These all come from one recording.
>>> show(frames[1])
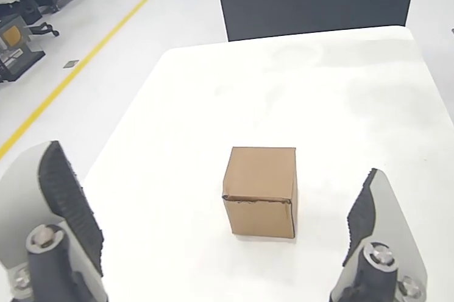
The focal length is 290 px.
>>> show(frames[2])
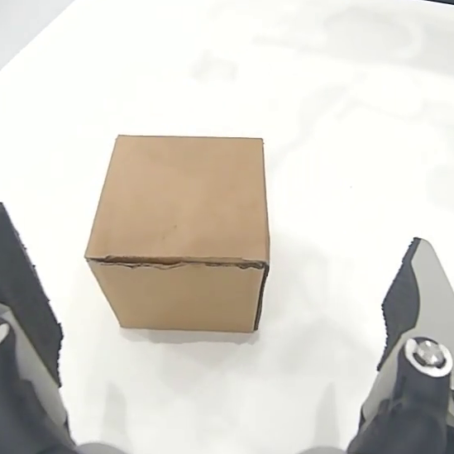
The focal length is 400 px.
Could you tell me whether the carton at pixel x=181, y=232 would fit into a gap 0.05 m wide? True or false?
false
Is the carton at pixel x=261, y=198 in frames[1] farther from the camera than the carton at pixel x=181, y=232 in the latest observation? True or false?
true
